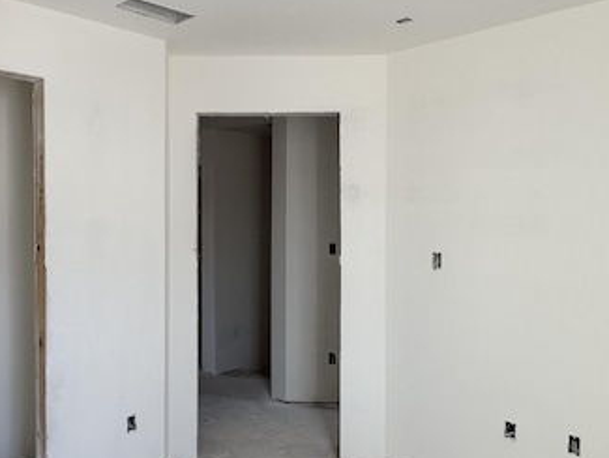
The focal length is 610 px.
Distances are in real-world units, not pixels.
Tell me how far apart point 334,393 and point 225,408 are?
3.13 ft

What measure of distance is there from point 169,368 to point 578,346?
2.32m

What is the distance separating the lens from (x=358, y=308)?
3.92m

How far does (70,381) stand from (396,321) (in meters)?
1.96

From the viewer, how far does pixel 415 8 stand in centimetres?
311

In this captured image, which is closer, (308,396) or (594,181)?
(594,181)

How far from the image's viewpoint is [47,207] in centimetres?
304

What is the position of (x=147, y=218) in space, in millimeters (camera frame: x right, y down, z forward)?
(-922, -59, 3505)

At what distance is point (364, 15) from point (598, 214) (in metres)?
1.51

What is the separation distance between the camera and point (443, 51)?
3690 mm

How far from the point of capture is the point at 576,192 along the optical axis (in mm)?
3210

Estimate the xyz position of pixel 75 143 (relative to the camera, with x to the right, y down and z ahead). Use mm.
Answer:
(-1215, -451, 3163)

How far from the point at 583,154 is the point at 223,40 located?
79.3 inches

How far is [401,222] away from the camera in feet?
12.7

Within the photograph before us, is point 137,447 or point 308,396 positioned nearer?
point 137,447

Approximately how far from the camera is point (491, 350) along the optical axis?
11.4 feet

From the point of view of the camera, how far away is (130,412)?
3394 millimetres

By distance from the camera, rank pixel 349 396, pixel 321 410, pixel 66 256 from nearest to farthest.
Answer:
pixel 66 256
pixel 349 396
pixel 321 410

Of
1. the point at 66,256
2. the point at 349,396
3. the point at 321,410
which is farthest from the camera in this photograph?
the point at 321,410

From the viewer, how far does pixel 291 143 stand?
5367 mm

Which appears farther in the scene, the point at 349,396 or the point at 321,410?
the point at 321,410

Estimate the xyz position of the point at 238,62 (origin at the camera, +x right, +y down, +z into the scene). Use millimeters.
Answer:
(-421, -1039, 3854)

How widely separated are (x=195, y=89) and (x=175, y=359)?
172cm
